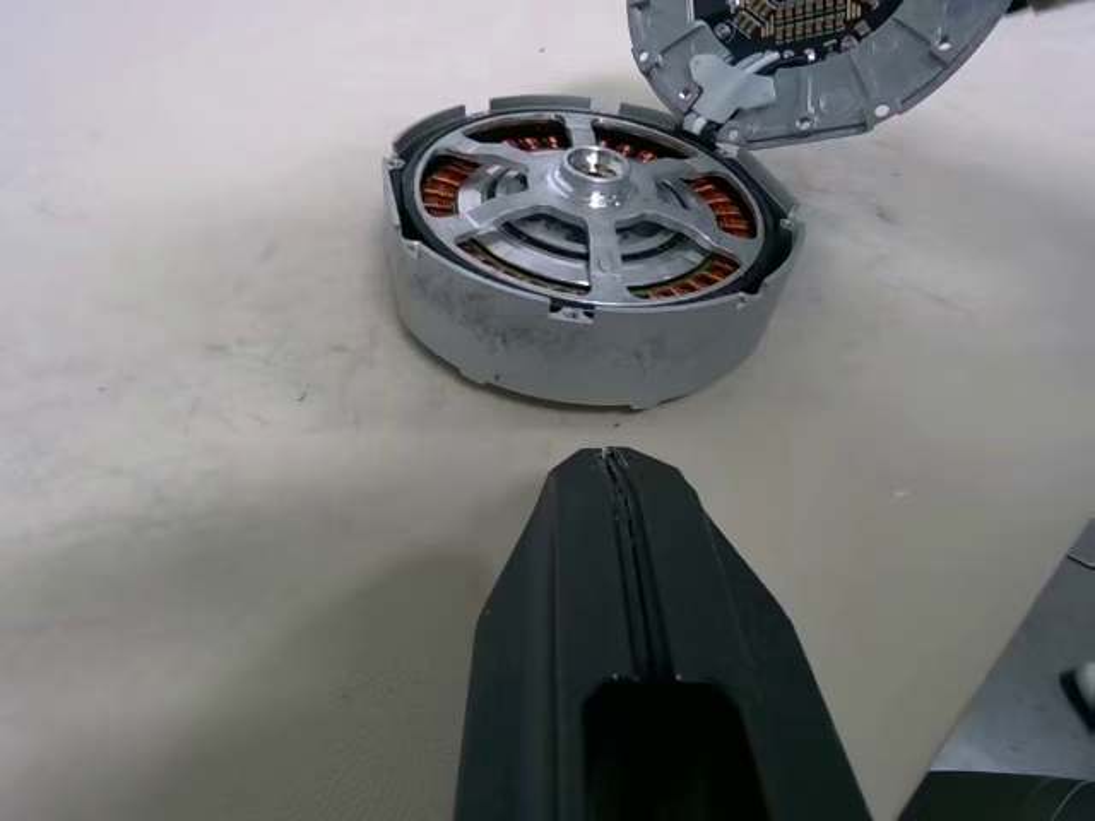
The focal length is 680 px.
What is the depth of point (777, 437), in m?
0.135
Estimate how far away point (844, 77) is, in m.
0.151
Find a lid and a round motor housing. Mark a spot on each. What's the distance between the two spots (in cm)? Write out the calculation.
Lid: at (755, 72), depth ≈ 15.9 cm
Round motor housing: at (587, 257), depth ≈ 13.2 cm
Offset across the image ≈ 6.6 cm
Depth offset = 15.9 − 13.2 = 2.7 cm
Straight-line distance = √(offset across the image² + depth offset²) = √(6.6² + 2.7²) = 7.1 cm
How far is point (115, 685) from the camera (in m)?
0.090
